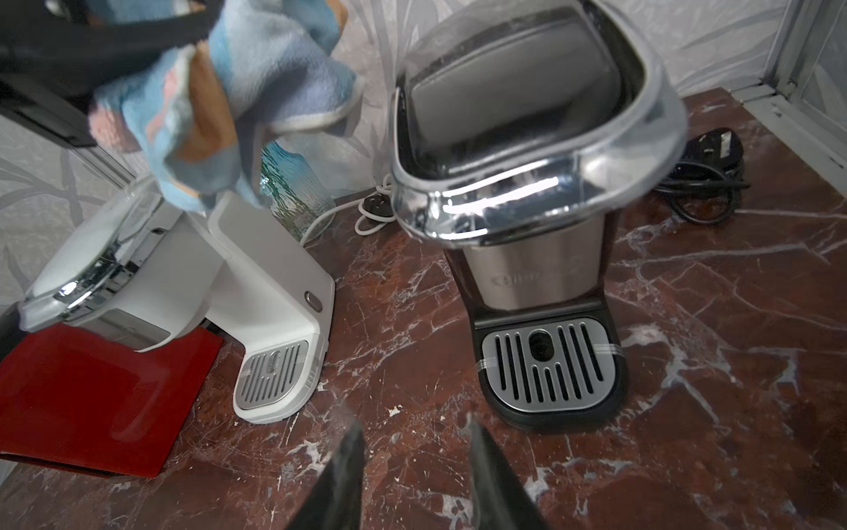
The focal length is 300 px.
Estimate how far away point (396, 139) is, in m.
0.137
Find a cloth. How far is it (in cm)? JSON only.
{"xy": [239, 89], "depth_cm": 13.4}
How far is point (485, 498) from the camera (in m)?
0.069
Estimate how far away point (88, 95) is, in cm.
12.6
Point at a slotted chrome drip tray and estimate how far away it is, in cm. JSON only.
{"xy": [548, 365], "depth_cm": 24.9}
